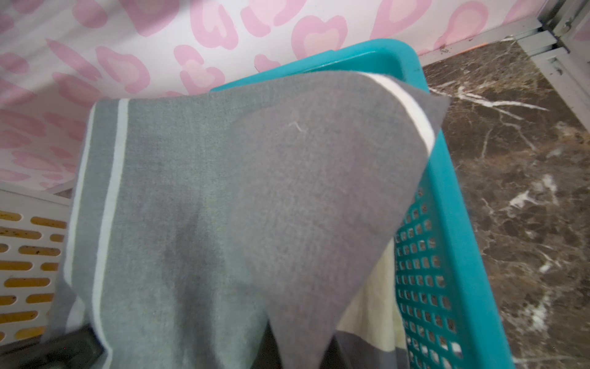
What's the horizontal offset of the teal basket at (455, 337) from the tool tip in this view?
Roughly 8.7 cm right.

